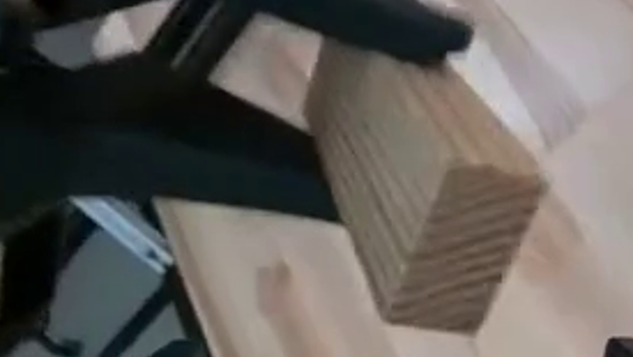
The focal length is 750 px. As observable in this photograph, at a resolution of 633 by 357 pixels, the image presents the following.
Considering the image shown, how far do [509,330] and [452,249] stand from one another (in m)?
0.334

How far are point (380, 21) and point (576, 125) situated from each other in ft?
1.046

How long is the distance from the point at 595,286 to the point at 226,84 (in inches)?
14.42

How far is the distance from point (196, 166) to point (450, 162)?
57 millimetres

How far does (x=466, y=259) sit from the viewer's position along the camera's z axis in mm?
86

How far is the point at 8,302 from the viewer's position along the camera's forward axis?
179 millimetres

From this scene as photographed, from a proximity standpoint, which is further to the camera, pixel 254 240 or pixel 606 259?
pixel 254 240

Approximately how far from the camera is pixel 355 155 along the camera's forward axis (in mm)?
114

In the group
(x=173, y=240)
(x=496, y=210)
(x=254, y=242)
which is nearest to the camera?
(x=496, y=210)

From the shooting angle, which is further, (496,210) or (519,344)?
(519,344)

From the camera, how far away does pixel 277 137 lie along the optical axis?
134mm

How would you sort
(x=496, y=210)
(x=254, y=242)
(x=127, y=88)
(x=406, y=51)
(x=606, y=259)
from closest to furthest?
(x=496, y=210), (x=406, y=51), (x=127, y=88), (x=606, y=259), (x=254, y=242)

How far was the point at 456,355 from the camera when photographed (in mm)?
417

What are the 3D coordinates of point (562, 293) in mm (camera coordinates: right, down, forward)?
(130, 60, 383)

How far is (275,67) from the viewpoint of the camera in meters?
0.595

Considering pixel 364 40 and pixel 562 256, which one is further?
pixel 562 256

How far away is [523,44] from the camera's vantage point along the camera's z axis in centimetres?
44.1

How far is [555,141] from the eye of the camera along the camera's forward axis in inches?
16.14

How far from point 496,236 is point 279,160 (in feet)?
0.174

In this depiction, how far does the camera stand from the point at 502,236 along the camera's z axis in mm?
83

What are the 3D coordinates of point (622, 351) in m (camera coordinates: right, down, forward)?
(0.041, 0.023, 0.097)

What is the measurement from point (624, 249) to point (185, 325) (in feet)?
1.167

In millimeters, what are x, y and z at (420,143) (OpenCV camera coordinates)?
(13, -4, 93)
